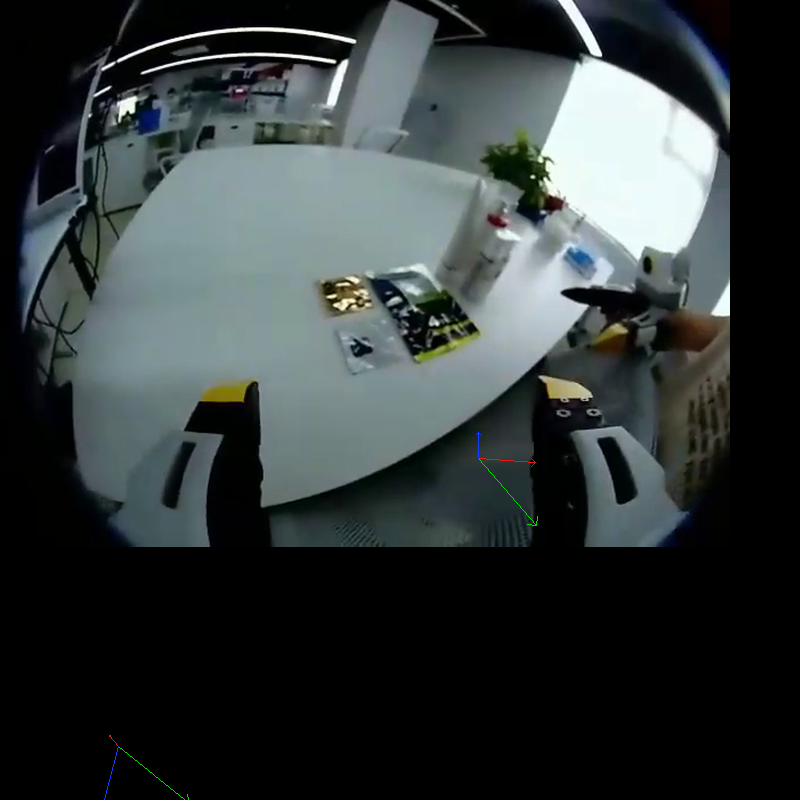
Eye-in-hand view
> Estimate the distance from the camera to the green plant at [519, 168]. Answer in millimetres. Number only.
857
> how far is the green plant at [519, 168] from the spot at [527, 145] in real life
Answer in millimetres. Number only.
172
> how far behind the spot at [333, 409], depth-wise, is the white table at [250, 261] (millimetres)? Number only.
114
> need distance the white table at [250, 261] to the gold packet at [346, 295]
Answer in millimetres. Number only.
155
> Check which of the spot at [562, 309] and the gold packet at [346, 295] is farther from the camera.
spot at [562, 309]
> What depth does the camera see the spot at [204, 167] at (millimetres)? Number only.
546
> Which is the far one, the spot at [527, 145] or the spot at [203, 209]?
spot at [527, 145]
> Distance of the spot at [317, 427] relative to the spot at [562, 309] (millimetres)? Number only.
568
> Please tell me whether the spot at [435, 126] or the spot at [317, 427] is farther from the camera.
spot at [435, 126]
